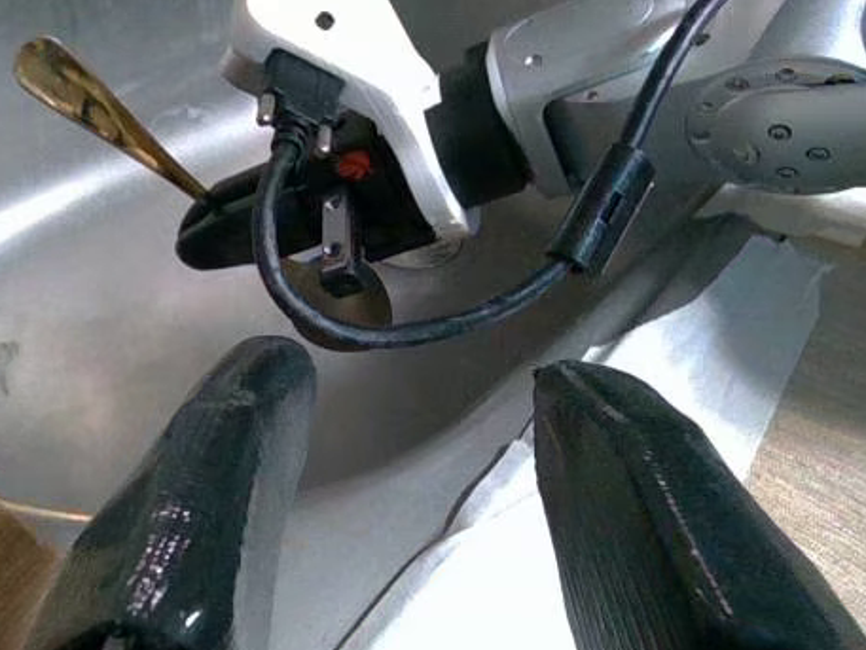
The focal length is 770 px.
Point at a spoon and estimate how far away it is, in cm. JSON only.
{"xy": [103, 108], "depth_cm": 25.0}
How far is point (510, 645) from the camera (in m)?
0.138
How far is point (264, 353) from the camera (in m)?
0.098
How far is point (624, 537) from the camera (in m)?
0.072
